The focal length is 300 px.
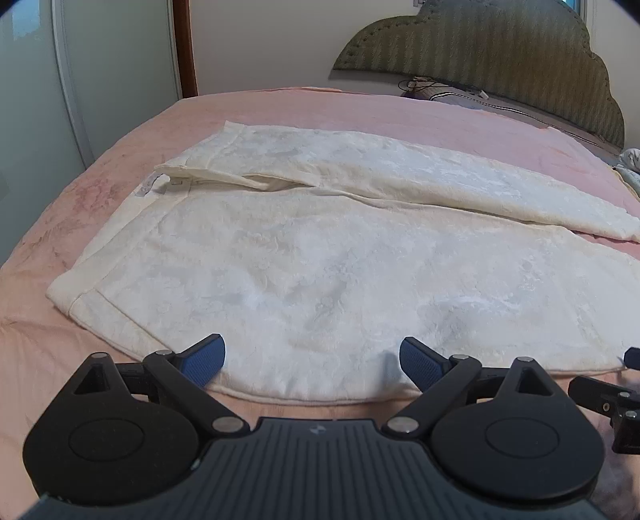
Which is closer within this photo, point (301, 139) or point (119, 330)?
point (119, 330)

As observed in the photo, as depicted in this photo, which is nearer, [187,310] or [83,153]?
[187,310]

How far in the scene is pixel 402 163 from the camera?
1.008 ft

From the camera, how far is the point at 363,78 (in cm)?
123.1

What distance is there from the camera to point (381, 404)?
153mm

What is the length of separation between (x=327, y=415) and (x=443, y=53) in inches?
61.81

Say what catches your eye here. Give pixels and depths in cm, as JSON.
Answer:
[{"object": "pink bedspread", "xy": [60, 248], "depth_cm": 22.1}, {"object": "cream pants", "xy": [320, 248], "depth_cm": 23.2}]

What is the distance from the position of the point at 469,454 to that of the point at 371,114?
60.0cm

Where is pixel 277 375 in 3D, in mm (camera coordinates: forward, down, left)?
(157, 58, 21)

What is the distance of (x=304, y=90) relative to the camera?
633mm

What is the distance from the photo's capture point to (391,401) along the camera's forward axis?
0.154 m

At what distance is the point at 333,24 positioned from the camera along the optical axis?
1045 millimetres

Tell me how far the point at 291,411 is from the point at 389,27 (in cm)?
152.7

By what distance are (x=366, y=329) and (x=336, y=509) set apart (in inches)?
5.77

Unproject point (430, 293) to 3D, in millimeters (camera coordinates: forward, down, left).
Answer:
(206, 17, -83)

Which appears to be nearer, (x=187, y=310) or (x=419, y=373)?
(x=419, y=373)

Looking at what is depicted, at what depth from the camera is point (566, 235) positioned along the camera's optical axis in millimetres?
267

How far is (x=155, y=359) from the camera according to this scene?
8.9 cm
